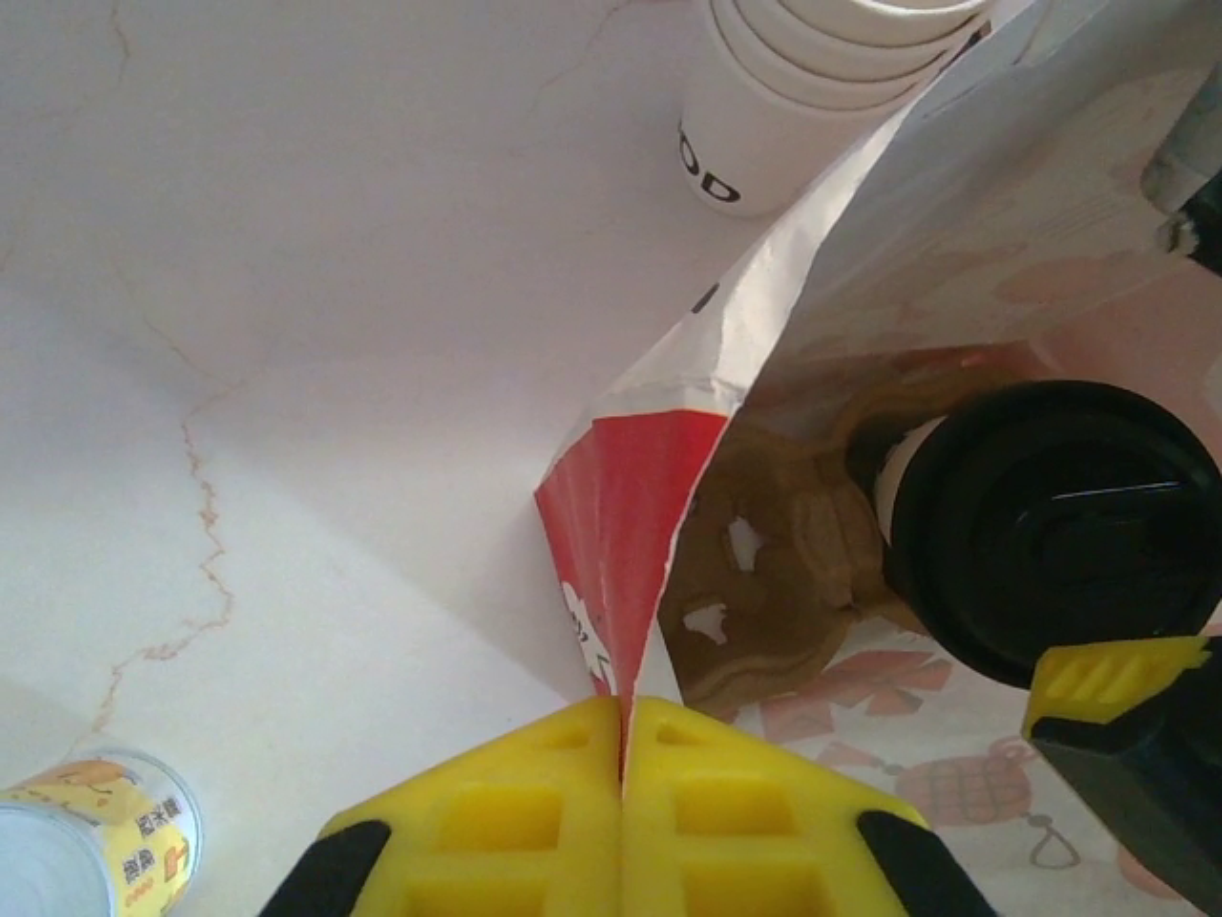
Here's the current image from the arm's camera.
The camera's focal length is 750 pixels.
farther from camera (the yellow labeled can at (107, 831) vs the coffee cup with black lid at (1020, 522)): the yellow labeled can
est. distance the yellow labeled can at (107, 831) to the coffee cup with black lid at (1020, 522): 11.8 in
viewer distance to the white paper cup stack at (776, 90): 9.4 in
